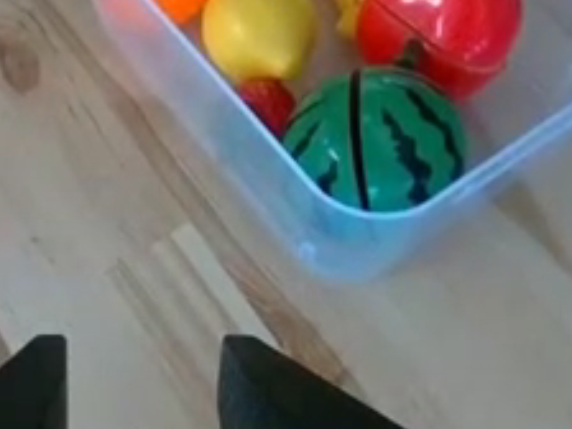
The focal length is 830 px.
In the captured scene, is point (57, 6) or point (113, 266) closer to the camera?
point (113, 266)

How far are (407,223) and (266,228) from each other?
0.233 feet

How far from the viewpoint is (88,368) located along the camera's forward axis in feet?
0.990

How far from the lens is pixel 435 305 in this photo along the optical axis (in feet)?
1.066

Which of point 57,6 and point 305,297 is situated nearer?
point 305,297

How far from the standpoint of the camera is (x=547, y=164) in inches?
13.86

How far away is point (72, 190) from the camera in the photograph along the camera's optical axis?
0.332m

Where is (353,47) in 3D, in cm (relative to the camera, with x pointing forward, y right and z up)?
(36.3, 2.5, 6.9)

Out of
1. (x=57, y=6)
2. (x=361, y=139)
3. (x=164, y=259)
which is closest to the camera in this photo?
(x=361, y=139)

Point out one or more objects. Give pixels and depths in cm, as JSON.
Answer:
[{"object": "red apple", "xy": [443, 16], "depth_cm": 32.1}, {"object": "lemon", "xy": [259, 19], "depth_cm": 32.2}, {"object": "small watermelon", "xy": [379, 144], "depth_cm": 29.3}]

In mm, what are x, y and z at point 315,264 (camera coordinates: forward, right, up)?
(325, 9, -19)

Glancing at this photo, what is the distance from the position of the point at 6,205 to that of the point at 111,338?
2.88 inches

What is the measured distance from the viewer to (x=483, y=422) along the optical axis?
309 millimetres

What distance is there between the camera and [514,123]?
0.357m

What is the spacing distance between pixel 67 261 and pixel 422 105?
14.2 cm

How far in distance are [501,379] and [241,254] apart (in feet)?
0.333

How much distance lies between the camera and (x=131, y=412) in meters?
0.297

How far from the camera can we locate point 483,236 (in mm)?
338
